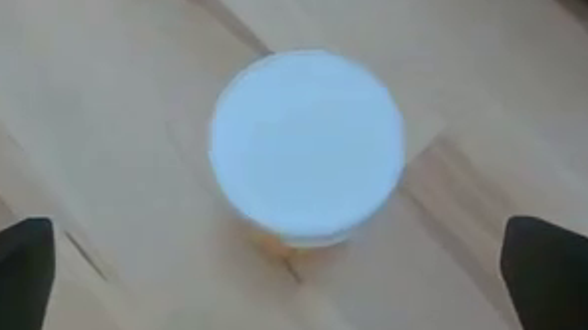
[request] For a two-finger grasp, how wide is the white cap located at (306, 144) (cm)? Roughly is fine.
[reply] 4 cm.
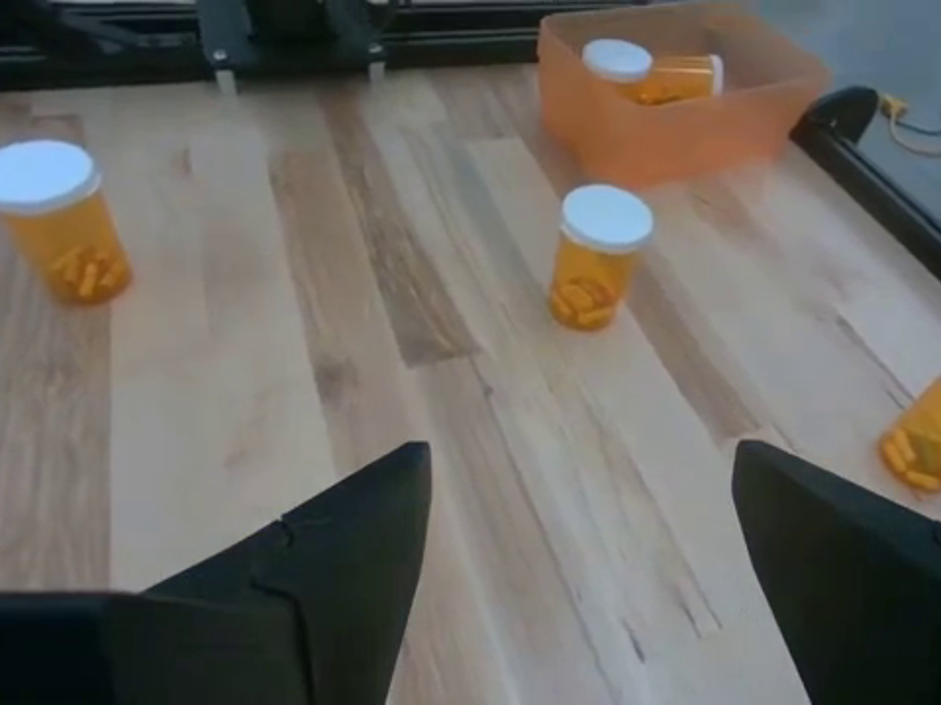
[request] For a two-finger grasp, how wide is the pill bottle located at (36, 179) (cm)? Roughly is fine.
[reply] 5 cm.
